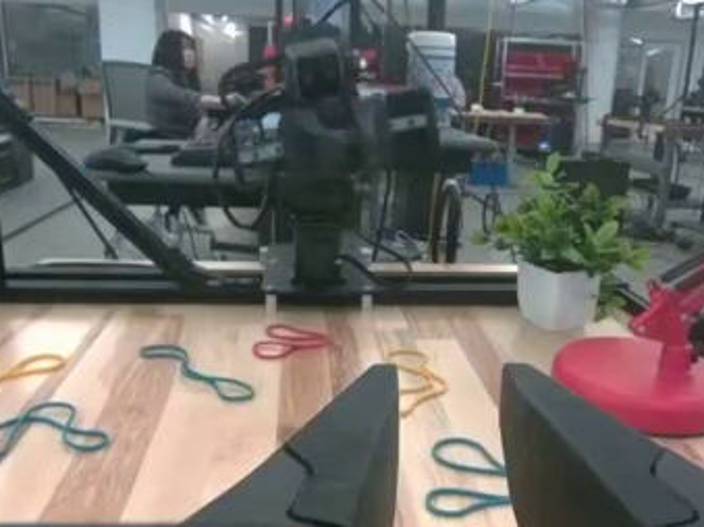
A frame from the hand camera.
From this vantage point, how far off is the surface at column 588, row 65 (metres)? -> Depth: 4.49 m.
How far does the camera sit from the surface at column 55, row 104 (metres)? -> About 4.31 m from the camera.
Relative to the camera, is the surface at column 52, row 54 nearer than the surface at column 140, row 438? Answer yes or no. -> no
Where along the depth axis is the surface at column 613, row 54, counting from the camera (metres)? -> It's about 4.47 m away.
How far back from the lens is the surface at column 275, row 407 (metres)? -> Around 0.53 m.
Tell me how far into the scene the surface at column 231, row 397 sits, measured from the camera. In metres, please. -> The depth is 0.55 m.
